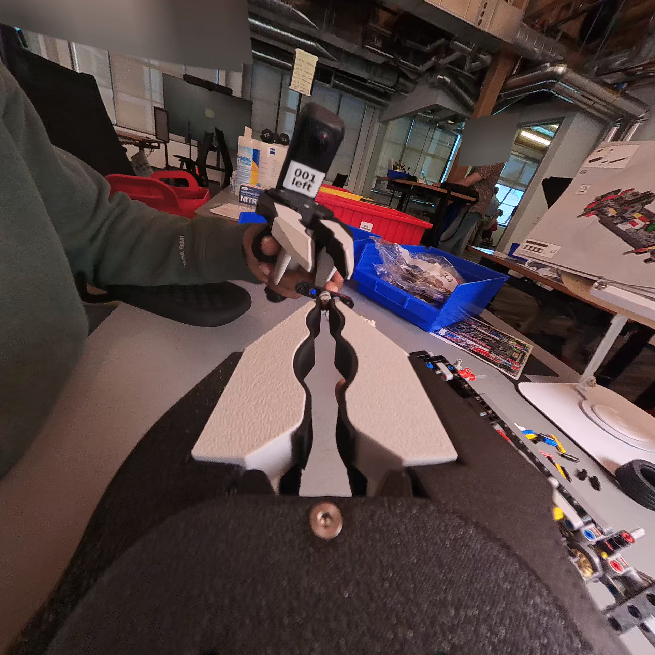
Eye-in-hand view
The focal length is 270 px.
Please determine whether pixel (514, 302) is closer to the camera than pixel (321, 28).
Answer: yes
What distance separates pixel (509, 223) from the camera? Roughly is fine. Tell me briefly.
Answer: Approximately 15 ft.
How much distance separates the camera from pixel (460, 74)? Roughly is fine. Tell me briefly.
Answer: Approximately 14 ft.
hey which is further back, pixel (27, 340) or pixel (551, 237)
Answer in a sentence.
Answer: Pixel (551, 237) is deeper.
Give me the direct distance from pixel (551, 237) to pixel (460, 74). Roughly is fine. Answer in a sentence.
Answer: The distance is about 19 ft.
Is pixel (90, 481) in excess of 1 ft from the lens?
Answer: no
